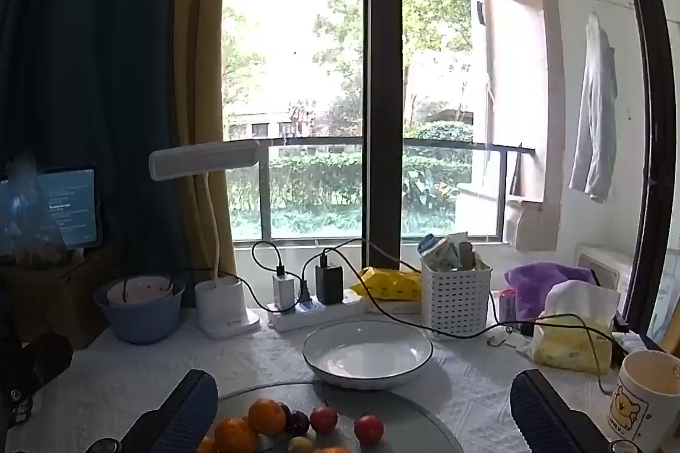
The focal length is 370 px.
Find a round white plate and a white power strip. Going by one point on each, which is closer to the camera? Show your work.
Round white plate: pixel (359, 353), depth ≈ 51.8 cm
White power strip: pixel (307, 313), depth ≈ 61.7 cm
Compare the depths: 51.8 < 61.7
Closer to the camera: round white plate
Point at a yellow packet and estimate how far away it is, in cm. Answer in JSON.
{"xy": [385, 283], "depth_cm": 66.2}
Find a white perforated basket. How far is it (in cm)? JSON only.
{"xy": [455, 299], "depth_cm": 54.4}
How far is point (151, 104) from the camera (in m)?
0.504
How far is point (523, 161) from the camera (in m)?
2.148
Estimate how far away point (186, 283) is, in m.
0.646
